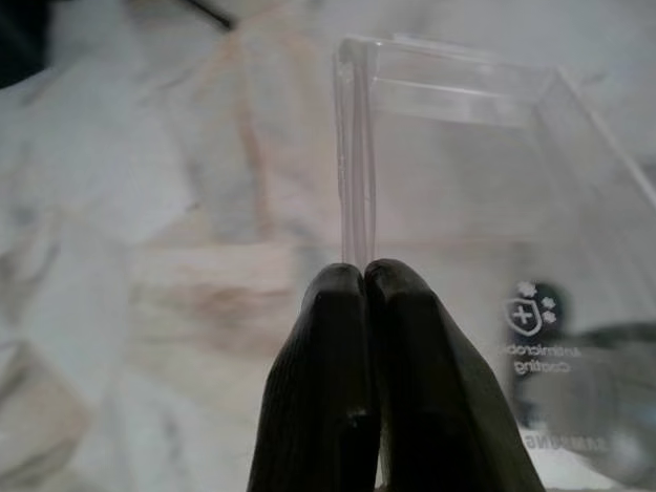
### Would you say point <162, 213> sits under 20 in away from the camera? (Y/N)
N

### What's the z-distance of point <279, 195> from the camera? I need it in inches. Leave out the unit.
30.1

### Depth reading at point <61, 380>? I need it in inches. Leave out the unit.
32.9

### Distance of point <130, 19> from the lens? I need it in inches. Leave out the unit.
35.3

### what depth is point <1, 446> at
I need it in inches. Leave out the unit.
33.7

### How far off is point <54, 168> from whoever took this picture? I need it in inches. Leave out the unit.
35.1

